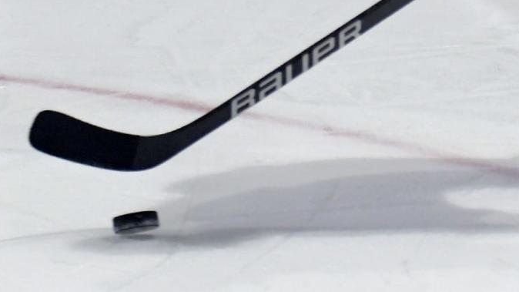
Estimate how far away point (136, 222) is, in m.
4.750
